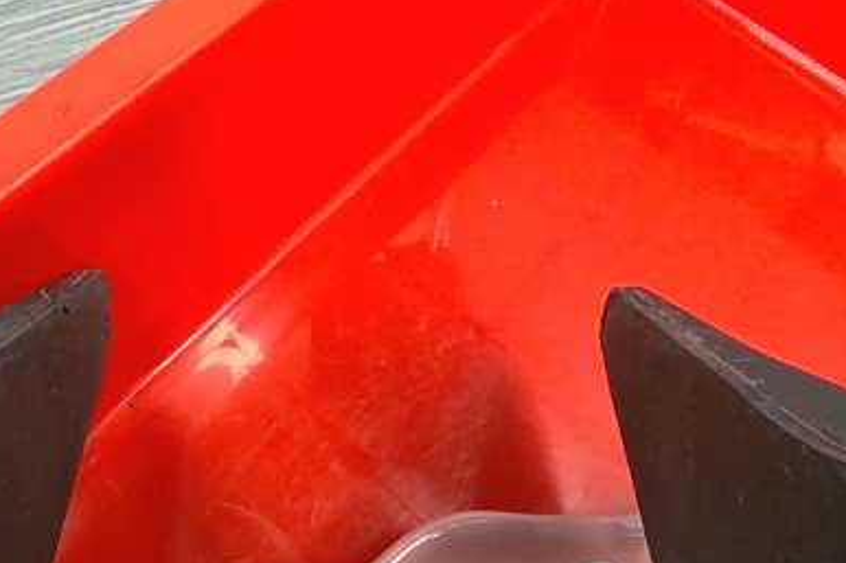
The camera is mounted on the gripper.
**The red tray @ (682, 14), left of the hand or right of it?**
Right

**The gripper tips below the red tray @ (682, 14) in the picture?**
Yes

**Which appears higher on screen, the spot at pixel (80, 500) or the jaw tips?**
The jaw tips

